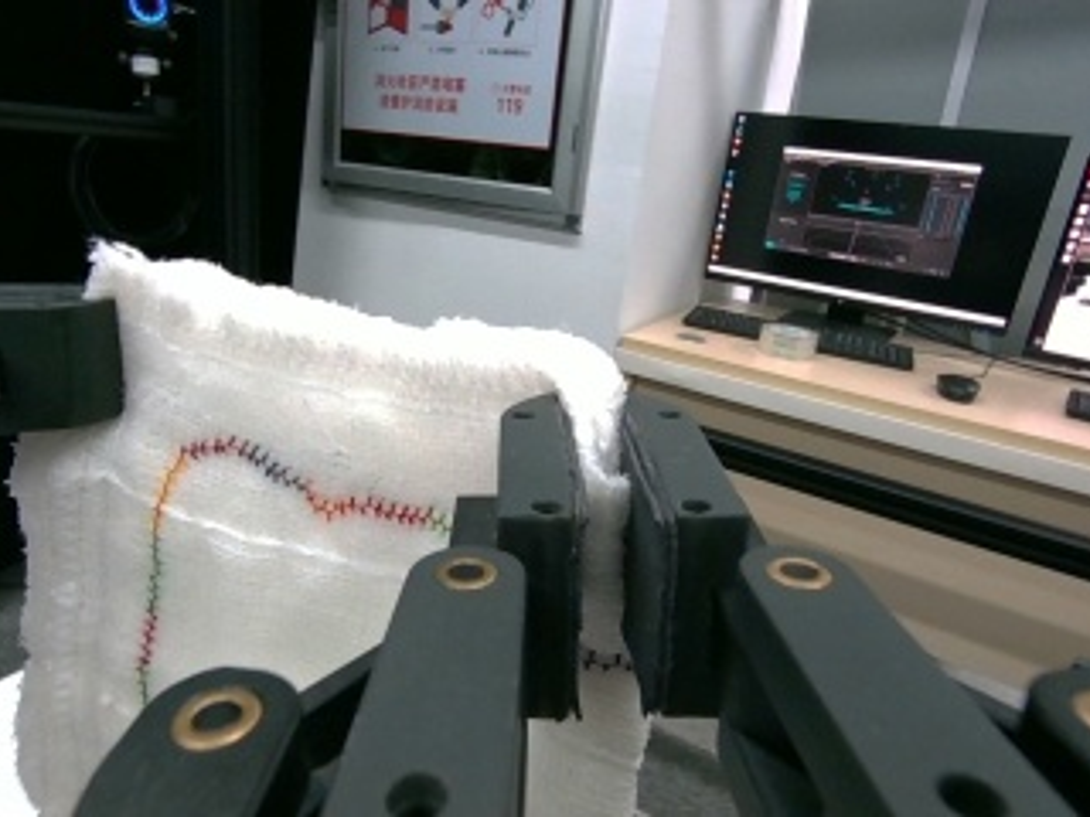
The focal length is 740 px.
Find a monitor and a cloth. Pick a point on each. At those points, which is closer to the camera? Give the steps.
Monitor: pixel (877, 212), depth ≈ 145.5 cm
Cloth: pixel (233, 515), depth ≈ 12.9 cm
Comparison: 12.9 < 145.5
Closer to the camera: cloth
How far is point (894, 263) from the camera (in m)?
1.457
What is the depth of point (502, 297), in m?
1.451
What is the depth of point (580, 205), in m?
1.318
